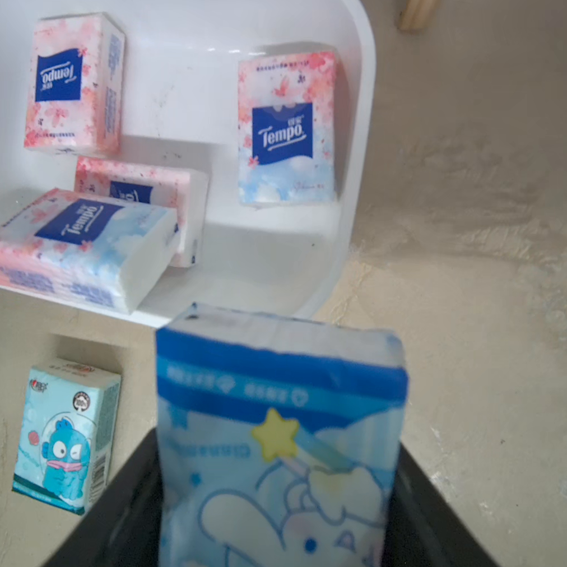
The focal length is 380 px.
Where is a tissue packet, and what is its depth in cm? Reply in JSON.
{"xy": [282, 395], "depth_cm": 6.8}
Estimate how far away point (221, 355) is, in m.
0.07
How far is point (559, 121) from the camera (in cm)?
20.3
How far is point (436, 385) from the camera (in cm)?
21.3
